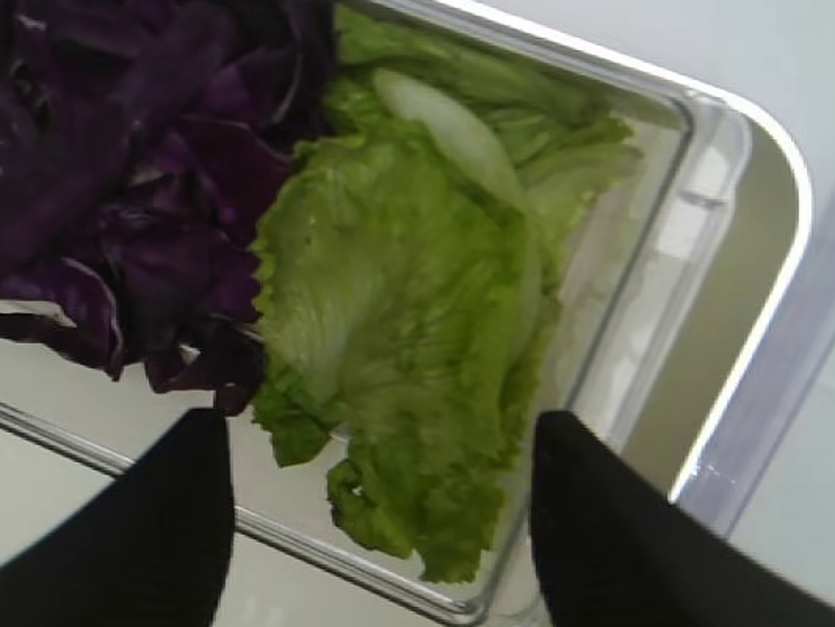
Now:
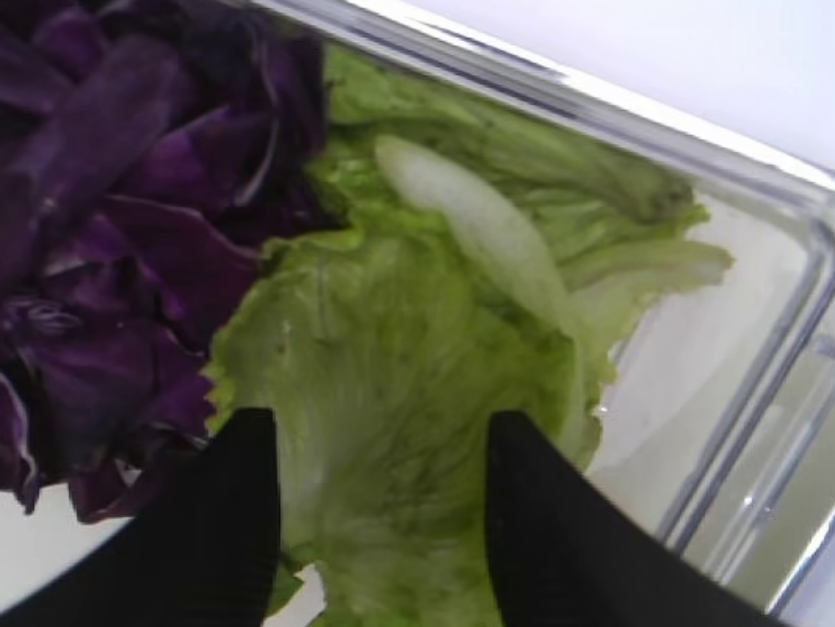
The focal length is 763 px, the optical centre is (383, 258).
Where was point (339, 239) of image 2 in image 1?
[348, 140]
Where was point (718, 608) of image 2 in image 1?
on the gripper
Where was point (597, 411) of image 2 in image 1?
[558, 294]
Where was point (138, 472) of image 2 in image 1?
[197, 353]
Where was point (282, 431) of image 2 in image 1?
[310, 309]
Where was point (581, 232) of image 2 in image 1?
[531, 138]
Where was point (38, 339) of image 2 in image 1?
[126, 234]
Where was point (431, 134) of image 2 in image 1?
[418, 72]
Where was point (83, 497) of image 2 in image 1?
[157, 371]
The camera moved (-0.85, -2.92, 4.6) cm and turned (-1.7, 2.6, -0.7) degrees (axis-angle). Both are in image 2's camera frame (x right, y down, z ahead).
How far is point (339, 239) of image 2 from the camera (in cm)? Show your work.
In image 1: (348, 140)
Lens distortion: small
Without the rotation = (348, 140) rotated by (1.7, -2.6, 0.7) degrees = (315, 116)
Disparity in y = 116 − 239 = -123 px
Pixels from centre = 116 − 258 = -142 px
Depth = (focal length × move down − pixels from centre × move ahead) / disparity = (763 × (-2.92) − (-142) × 4.6) / (-123) = (-2227.96 − (-653.2)) / (-123) = -1574.76 / (-123) = 12.8 cm
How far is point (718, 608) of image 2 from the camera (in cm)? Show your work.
In image 1: it moves with the camera, so can't triangulate
Depth by eye ≈ 6.8 cm
